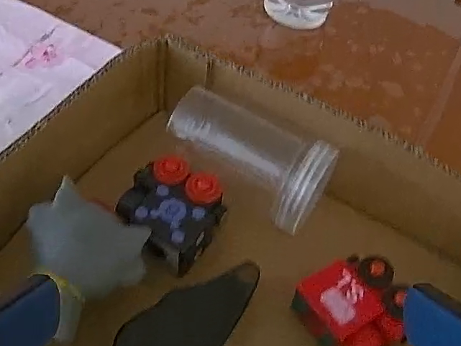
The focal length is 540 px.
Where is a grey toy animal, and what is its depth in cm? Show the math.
Pixel: (81, 245)
Opposite edges: (34, 206), (110, 292)
Apparent size = √((110 − 34)² + (292 − 206)²) = 115 px
Real size ≈ 5.2 cm
Depth = focal length × real size ÷ apparent size = 540 × 5.2 ÷ 115 = 24.4 cm
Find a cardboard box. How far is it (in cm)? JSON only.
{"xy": [393, 203], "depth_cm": 29.7}
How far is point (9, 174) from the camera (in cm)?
24.4
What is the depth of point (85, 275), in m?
0.224
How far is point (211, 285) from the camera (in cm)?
25.0
